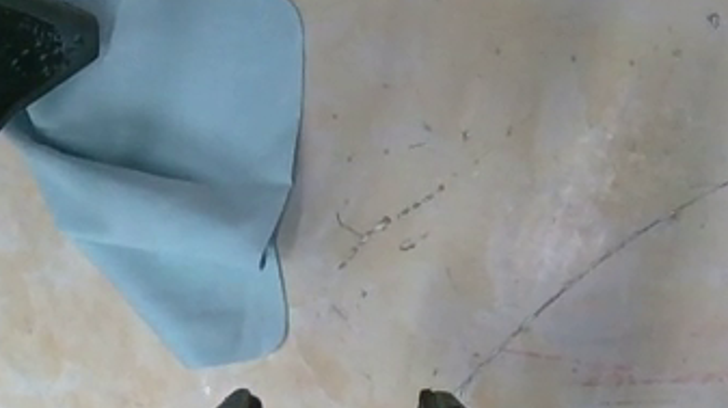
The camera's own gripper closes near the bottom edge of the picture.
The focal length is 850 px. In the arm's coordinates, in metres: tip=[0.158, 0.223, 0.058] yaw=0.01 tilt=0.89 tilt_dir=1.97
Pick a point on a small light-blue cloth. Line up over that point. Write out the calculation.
Small light-blue cloth: pixel (160, 154)
Where the gripper would land: (439, 364)
Gap right in the picture ≈ -0.076 m
Gap up in the picture ≈ 0.050 m
Picture right, in the arm's axes = (cos(yaw), sin(yaw)) = (cos(0.01), sin(0.01)) = (1.000, 0.010)
Picture up, in the arm's axes = (-sin(yaw), cos(yaw)) = (-0.010, 1.000)
Move = gap right × picture right + gap up × picture up = -0.076 × (1.000, 0.010) + 0.050 × (-0.010, 1.000) = (-0.076, 0.049) m
New position = tip + move = (0.158, 0.223) + (-0.076, 0.049) = (0.082, 0.272) m
Distance to move = √((-0.076)² + 0.049²) = 0.090 m
Lined up before the move (within 0.02 m)? 0.090 ≥ 0.02, so no
